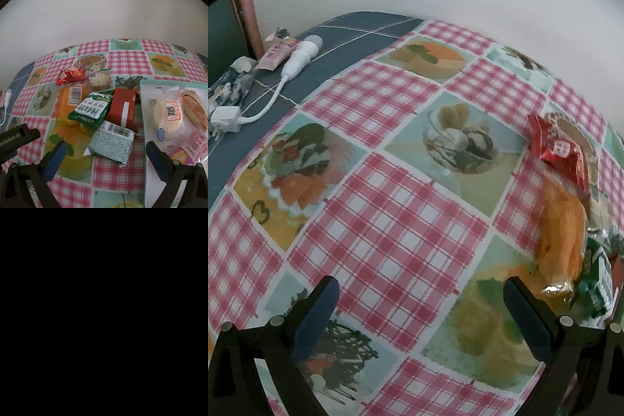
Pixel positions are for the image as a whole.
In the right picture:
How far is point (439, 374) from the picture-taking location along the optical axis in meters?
0.116

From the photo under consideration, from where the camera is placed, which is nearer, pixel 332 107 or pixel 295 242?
pixel 295 242

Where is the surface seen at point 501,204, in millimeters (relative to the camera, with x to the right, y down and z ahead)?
(75, -4, 169)

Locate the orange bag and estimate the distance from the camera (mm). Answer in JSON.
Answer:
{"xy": [562, 232], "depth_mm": 129}

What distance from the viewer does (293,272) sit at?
134 mm

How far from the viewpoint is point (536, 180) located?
0.182 meters

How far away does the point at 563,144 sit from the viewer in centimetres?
15.1

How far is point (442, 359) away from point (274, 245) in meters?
0.164

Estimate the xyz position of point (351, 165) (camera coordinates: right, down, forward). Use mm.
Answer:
(-56, -38, 170)

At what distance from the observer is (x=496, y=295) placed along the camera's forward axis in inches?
5.56

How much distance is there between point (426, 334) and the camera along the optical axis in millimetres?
128

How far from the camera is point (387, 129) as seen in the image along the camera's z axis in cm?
18.6

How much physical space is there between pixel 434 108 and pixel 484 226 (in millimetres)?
134

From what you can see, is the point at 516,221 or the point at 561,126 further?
the point at 561,126

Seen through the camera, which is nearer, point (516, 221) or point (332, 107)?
point (516, 221)

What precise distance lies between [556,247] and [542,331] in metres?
0.094

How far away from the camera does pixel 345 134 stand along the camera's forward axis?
182 millimetres

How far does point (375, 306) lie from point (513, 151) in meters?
0.195
